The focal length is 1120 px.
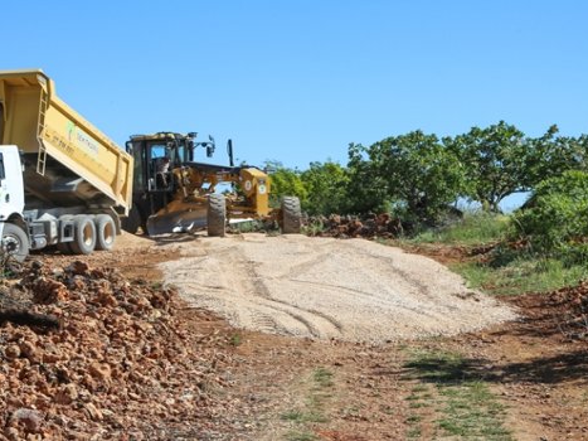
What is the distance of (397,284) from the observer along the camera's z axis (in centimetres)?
1862

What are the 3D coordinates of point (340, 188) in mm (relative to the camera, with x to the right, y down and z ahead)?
(1445, -997, 34954)

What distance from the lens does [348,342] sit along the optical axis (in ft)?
46.3

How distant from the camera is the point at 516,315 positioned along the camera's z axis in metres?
16.1

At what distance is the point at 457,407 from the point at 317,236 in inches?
792

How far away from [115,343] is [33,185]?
13.4m

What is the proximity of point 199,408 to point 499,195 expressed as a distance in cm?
2445

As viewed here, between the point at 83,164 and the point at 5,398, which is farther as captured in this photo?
the point at 83,164

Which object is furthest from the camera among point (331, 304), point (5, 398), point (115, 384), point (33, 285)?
point (331, 304)

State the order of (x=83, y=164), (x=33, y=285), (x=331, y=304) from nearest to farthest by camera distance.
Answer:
(x=33, y=285) < (x=331, y=304) < (x=83, y=164)

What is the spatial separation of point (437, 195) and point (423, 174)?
2.32 feet

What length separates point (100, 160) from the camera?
25.2 meters

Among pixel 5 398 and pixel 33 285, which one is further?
pixel 33 285

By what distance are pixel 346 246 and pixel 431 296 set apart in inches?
297

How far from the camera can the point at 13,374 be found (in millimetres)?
9007

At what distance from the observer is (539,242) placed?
21786 millimetres

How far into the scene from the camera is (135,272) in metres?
20.1

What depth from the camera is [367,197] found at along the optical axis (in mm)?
32195

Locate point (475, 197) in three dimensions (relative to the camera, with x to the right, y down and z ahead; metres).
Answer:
(5.10, -0.66, 31.84)

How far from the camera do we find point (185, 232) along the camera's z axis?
2948 cm

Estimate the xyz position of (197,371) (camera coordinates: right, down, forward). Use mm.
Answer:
(-1015, 1576, 11736)

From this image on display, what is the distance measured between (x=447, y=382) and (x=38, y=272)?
19.2ft
